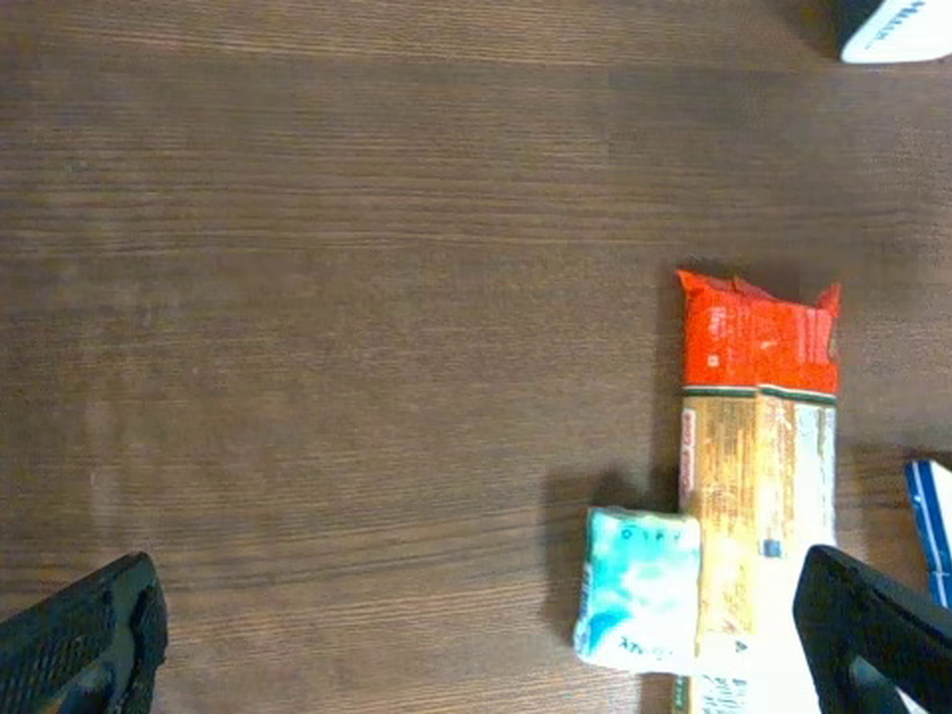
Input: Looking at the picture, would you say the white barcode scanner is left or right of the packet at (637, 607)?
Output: right
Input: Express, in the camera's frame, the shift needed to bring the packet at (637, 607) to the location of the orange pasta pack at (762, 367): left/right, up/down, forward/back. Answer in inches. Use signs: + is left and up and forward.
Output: [-2.7, +4.6, +0.8]
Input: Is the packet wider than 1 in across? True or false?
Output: True.
